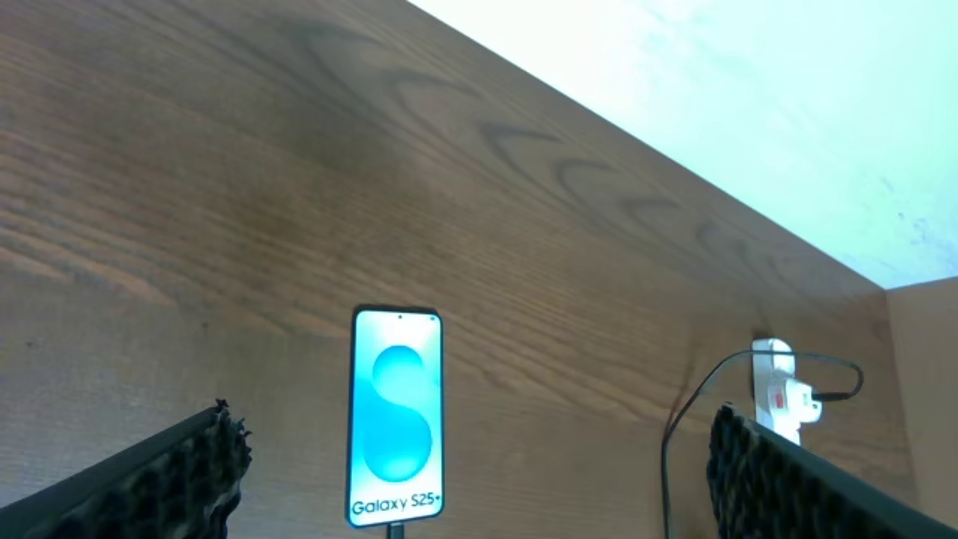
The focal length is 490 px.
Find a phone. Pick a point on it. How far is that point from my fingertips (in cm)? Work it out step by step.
Where the fingertips would meet: pixel (477, 442), depth ≈ 9.5 cm
Phone: pixel (394, 454), depth ≈ 36.6 cm
Ahead = object depth - fingertip depth = 36.6 - 9.5 = 27.1 cm
Right of the fingertips ≈ -6.6 cm
Down from the fingertips ≈ 10.5 cm
Straight-line distance = √(ahead² + right² + down²) = √(27.1² + (-6.6)² + 10.5²) = 29.8 cm
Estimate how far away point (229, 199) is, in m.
0.355
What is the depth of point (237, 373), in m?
0.331
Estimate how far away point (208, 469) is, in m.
0.082
